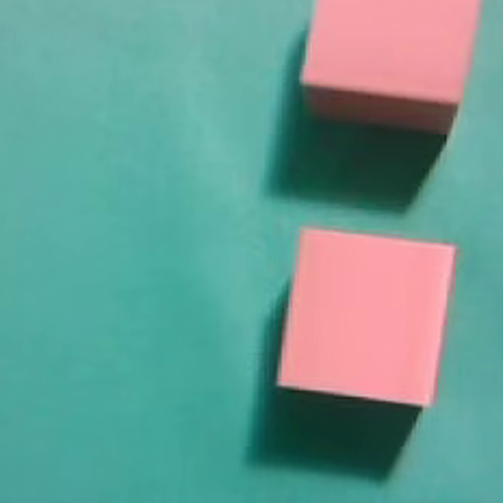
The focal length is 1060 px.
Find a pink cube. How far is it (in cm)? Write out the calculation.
Location: (367, 304)
Endpoints: (356, 395), (378, 236)
Size in pixels = sqrt((378 - 356)^2 + (395 - 236)^2) = 161 px
Real size: about 3.1 cm
Distance = focal length * real size / size in pixels = 1060 * 3.1 / 161 = 20.4 cm
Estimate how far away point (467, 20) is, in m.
0.202
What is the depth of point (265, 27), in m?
0.233
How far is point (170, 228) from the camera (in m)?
0.236
